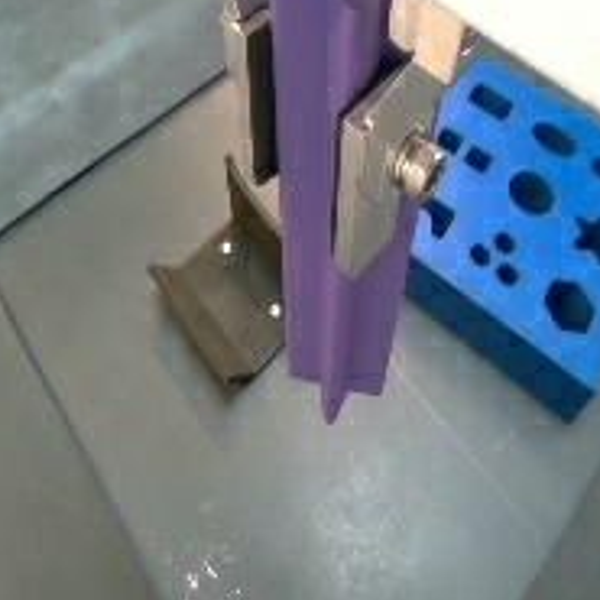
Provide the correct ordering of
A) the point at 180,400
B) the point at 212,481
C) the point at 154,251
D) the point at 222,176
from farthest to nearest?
1. the point at 222,176
2. the point at 154,251
3. the point at 180,400
4. the point at 212,481

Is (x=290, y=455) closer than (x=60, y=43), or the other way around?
(x=290, y=455)

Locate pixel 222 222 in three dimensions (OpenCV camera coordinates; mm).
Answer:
(-83, -62, 540)

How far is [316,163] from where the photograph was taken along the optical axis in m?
0.138

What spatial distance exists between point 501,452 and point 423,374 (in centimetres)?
8.2

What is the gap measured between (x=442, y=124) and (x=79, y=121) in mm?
397

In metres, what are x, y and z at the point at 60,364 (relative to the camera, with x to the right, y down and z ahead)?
(-0.226, 0.046, 0.471)

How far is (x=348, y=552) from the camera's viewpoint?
406mm

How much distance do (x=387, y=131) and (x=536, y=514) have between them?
390 millimetres

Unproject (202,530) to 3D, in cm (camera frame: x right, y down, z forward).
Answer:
(-7.9, 14.1, 41.2)

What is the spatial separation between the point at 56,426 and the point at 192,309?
0.138m

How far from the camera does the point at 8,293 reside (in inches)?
19.78

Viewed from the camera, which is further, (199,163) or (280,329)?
(199,163)

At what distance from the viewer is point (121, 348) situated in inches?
18.84

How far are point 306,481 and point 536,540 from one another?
0.190m

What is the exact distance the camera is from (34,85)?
53.7 cm

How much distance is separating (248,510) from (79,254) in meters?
0.271

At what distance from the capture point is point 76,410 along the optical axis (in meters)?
0.453

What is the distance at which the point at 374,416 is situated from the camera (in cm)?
45.3

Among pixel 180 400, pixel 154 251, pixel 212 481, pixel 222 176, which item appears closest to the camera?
pixel 212 481

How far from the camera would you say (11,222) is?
53.3cm

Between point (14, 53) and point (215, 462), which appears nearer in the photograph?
point (215, 462)

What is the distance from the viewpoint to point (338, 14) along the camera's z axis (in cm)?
10.9
